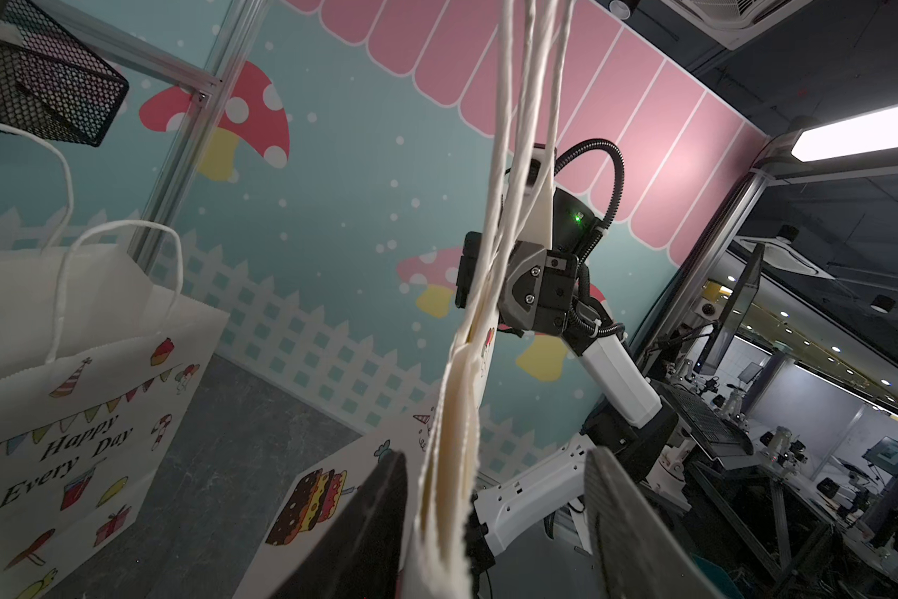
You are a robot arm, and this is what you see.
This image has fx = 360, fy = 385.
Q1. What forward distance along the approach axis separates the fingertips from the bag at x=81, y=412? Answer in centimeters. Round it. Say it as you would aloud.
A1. Fourteen centimetres.

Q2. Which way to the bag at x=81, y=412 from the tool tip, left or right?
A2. Left.

